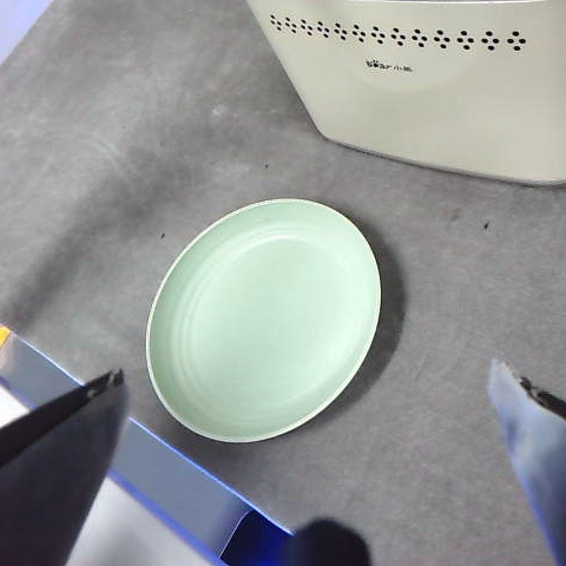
If the toaster is the target, which direction of camera turn would worsen the aim, right or left?
Answer:
Left
If the image were mirrored left to right before planning, on which side, left or right, would the toaster appear?
Answer:
Left
